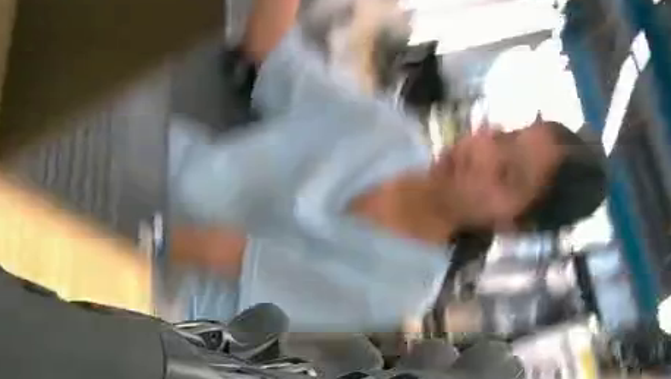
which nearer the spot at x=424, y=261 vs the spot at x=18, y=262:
spot at x=18, y=262
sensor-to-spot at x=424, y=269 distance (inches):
37.9
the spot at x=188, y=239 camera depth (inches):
38.2
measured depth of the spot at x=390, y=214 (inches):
38.2
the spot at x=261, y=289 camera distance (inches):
38.5
